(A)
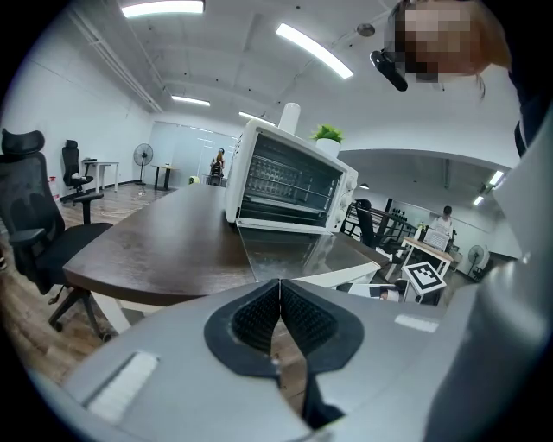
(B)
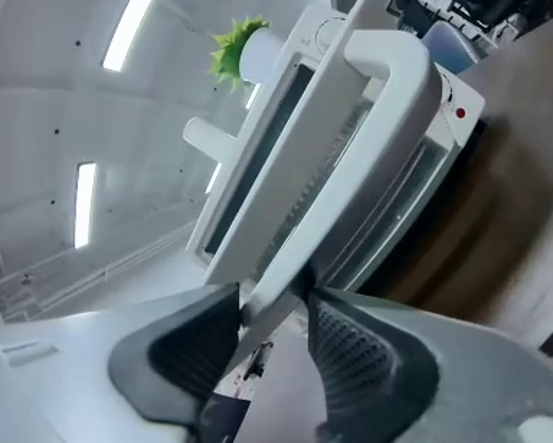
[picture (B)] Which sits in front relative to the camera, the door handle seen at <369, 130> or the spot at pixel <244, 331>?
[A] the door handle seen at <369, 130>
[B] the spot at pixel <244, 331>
[A]
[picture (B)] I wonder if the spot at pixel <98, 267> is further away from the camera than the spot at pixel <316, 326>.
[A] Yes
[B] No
[A]
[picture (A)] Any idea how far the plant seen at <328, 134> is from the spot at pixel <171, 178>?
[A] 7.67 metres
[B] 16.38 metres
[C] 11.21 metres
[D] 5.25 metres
[D]
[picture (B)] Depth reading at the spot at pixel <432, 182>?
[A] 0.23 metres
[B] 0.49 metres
[A]
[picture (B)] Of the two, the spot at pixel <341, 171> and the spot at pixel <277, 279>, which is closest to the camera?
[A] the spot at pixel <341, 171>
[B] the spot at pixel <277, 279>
[A]
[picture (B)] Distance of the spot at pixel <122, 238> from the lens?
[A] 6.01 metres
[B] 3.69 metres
[B]
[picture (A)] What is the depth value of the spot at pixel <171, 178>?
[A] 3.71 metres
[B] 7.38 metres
[A]
